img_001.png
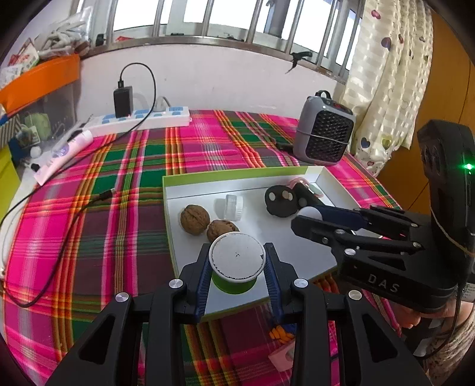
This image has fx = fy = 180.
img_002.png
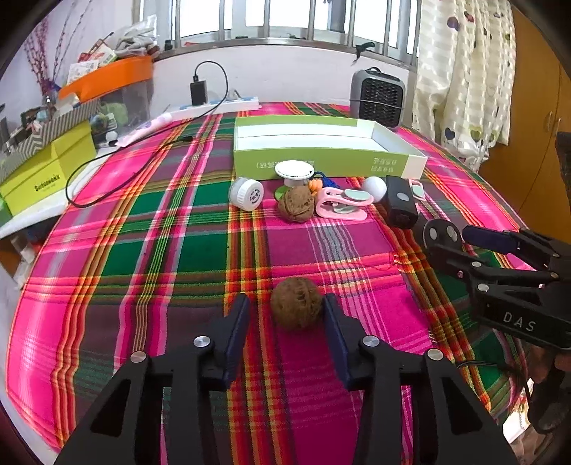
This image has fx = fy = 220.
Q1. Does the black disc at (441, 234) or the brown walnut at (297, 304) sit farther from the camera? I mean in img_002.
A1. the black disc

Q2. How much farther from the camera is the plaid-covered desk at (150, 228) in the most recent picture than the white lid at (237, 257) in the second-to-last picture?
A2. 6.8 cm

